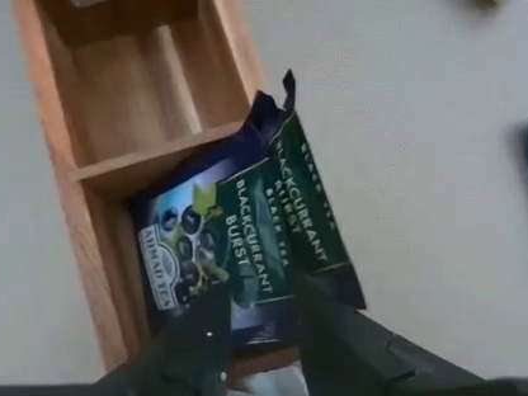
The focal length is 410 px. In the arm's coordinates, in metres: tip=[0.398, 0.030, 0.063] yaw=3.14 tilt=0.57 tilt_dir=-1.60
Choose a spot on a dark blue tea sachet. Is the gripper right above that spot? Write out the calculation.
Dark blue tea sachet: at (245, 235)
Going straight down, the gripper lands at: (263, 303)
Offset right in the image ≈ -0.005 m
Offset up in the image ≈ 0.020 m
Image right, in the arm's axes = (cos(yaw), sin(yaw)) = (cos(3.14), sin(3.14)) = (-1.000, 0.002)
Image up, in the arm's axes = (-sin(yaw), cos(yaw)) = (-0.002, -1.000)
Move = offset right × image right + offset up × image up = -0.005 × (-1.000, 0.002) + 0.020 × (-0.002, -1.000) = (0.005, -0.020) m
Goal = tip + move = (0.398, 0.030) + (0.005, -0.020) = (0.403, 0.010) m
Distance to move = √(0.005² + (-0.020)²) = 0.021 m
Lined up (within 0.02 m)? 0.021 ≥ 0.02, so no
